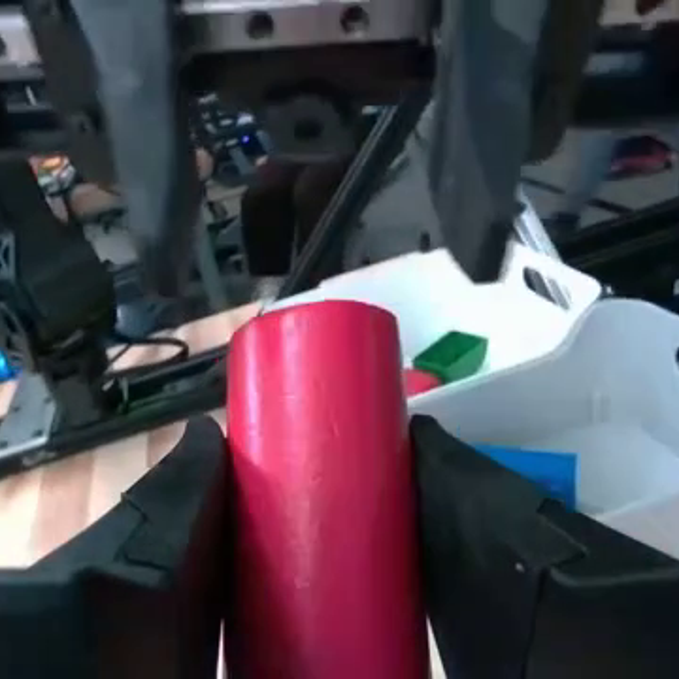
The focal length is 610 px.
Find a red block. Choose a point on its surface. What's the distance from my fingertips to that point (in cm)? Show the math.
Where the fingertips would meet: pixel (311, 452), depth ≈ 11.0 cm
Red block: pixel (323, 480), depth ≈ 8.4 cm
Ahead = object depth - fingertip depth = 8.4 - 11.0 = -2.6 cm
Right of the fingertips ≈ -0.1 cm
Down from the fingertips ≈ -0.1 cm
Straight-line distance = √(ahead² + right² + down²) = √((-2.6)² + (-0.1)² + (-0.1)²) = 2.6 cm
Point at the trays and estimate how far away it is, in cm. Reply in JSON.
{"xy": [664, 404], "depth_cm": 32.7}
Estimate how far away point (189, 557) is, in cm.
6.7
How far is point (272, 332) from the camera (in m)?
0.093
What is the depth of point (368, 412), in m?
0.088
